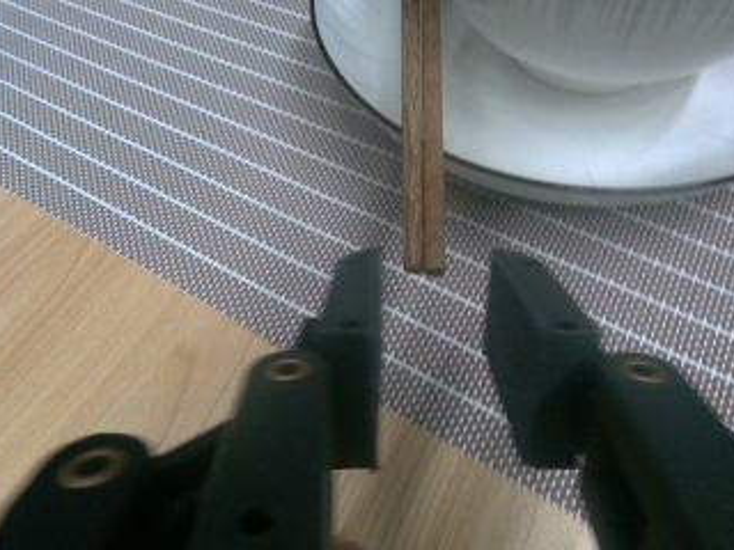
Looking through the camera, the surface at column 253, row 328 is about 0.147 m away.
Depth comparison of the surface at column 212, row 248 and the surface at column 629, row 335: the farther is the surface at column 212, row 248.
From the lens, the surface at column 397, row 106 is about 0.162 m away.
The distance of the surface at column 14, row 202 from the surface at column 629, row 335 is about 0.208 m.
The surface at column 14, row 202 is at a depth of 0.182 m.
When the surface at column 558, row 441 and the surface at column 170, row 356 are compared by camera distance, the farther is the surface at column 170, row 356.
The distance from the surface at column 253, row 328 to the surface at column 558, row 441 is 0.094 m.
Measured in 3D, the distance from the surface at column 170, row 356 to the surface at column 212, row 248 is 0.036 m.
